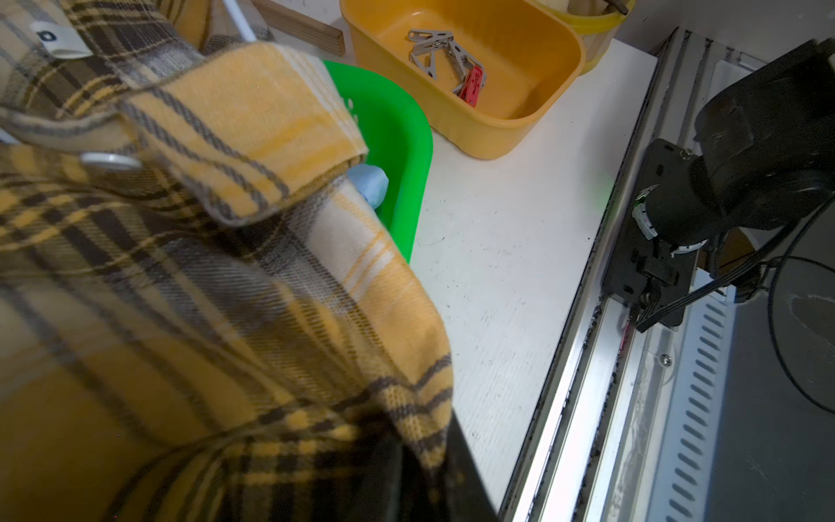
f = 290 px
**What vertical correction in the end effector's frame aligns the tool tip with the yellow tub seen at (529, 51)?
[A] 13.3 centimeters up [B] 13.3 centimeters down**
A

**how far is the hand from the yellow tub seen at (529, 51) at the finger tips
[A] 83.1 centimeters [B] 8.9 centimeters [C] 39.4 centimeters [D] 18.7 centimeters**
C

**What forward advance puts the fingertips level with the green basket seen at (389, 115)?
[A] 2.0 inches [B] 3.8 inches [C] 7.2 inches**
C

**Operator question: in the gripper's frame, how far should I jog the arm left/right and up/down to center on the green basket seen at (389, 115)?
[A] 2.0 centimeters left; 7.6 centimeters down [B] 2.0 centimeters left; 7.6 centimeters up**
B

